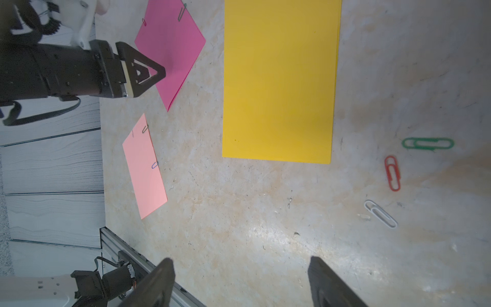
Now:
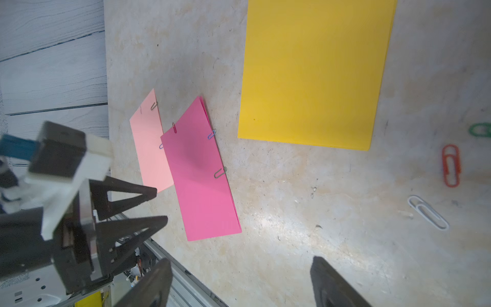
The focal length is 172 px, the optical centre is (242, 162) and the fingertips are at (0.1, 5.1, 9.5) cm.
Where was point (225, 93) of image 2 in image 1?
[209, 117]
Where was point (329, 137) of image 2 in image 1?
[298, 153]
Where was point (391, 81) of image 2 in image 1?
[341, 106]
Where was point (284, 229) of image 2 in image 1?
[268, 239]
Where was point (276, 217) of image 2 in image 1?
[260, 228]
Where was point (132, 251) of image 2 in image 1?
[127, 274]
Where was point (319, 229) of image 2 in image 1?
[297, 236]
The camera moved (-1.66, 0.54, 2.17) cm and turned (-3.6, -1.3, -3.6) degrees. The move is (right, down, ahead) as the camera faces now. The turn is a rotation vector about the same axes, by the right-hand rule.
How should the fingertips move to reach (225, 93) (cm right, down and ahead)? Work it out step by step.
Same point in image 1: (209, 117)
Lens distortion: small, but non-square pixels can throw off triangulation
Depth ≈ 24.4 cm
Right of the camera ≈ -2.4 cm
Down from the camera ≈ -9.2 cm
From the fingertips = (right, down, depth) − fingertips = (-2.4, -9.2, 24.4) − (0.1, 5.1, 9.5) = (-2.5, -14.3, 14.9) cm
Would closing now pinch that exact spot? no
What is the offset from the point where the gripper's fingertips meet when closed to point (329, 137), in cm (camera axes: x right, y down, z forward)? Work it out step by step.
Same point in image 1: (298, 153)
Lens distortion: small
With the camera's turn undone = (298, 153) rotated by (3.6, 1.3, 3.6) degrees = (303, 146)
Parallax in x = 303 − 329 = -26 px
Pixels from centre = 303 − 242 = 61 px
Depth = (focal length × move right − pixels from centre × move ahead) / parallax = (172 × (-1.66) − 61 × 2.17) / (-26) = (-285.52 − 132.37) / (-26) = -417.89 / (-26) = 16.1 cm
Right of the camera = (x − centre x) × depth / focal length = (329 − 242) × 16.1 / 172 = 8.1 cm
Down from the camera = (y − centre y) × depth / focal length = (137 − 162) × 16.1 / 172 = -2.3 cm
From the fingertips = (right, down, depth) − fingertips = (8.1, -2.3, 16.1) − (0.1, 5.1, 9.5) = (8.0, -7.4, 6.6) cm
Would closing now pinch that exact spot? no
